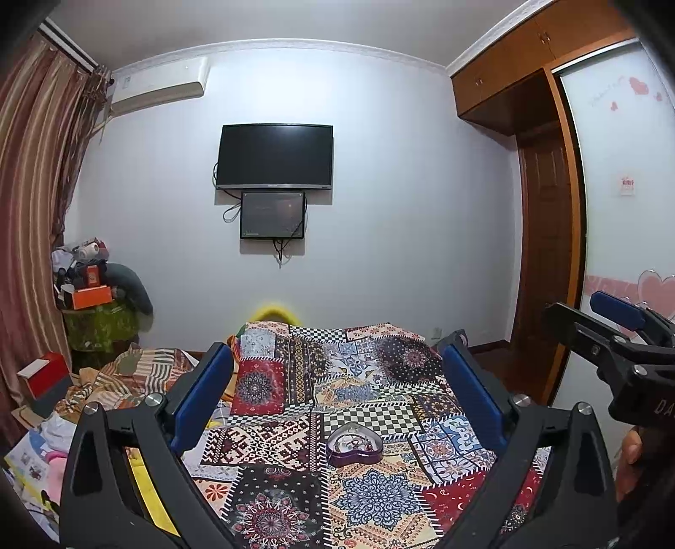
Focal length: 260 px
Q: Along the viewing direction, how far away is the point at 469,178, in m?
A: Approximately 1.801 m.
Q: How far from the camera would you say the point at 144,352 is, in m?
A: Approximately 0.940 m.
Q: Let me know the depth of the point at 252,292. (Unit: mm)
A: Approximately 1614 mm.
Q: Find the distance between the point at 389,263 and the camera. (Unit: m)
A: Approximately 1.761 m.
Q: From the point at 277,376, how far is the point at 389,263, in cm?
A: Approximately 120.2 cm.
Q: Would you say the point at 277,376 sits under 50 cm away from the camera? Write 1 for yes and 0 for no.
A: 0
